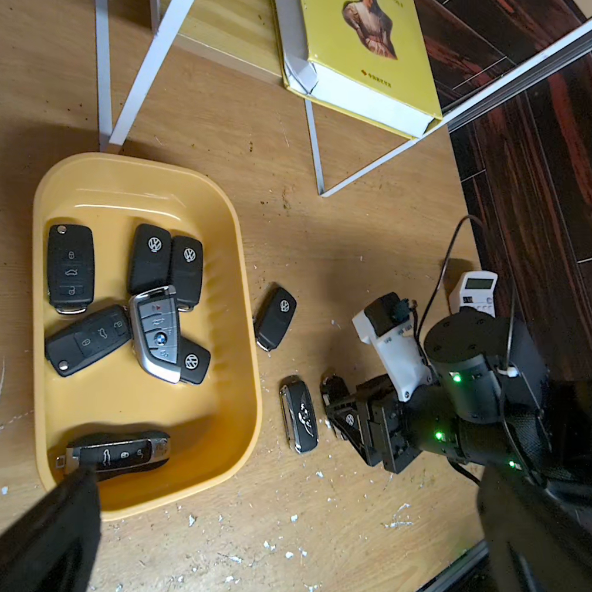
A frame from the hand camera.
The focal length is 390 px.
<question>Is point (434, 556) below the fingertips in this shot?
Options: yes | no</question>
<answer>yes</answer>
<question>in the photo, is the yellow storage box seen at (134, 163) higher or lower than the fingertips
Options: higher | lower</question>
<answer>higher</answer>
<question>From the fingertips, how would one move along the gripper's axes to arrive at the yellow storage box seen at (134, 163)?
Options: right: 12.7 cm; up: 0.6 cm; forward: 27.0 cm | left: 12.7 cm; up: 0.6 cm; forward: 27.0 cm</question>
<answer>left: 12.7 cm; up: 0.6 cm; forward: 27.0 cm</answer>
